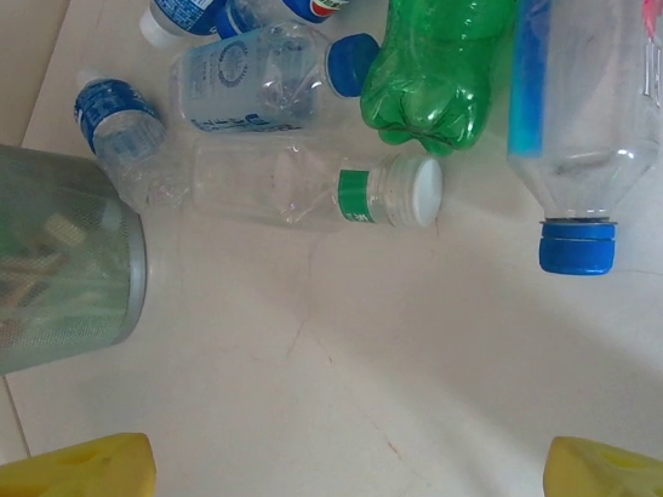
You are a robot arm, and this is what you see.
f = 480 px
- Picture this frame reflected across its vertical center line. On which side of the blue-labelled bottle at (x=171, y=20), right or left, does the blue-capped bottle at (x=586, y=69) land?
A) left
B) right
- A)
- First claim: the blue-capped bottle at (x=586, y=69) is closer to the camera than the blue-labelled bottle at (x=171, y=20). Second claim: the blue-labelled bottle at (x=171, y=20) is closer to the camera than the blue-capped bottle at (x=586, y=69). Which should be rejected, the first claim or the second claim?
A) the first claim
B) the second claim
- B)
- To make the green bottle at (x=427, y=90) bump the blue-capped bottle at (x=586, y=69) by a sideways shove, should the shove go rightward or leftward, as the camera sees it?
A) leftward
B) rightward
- B)
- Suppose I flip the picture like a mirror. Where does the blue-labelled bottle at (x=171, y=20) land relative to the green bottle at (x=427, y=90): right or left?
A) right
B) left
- A)
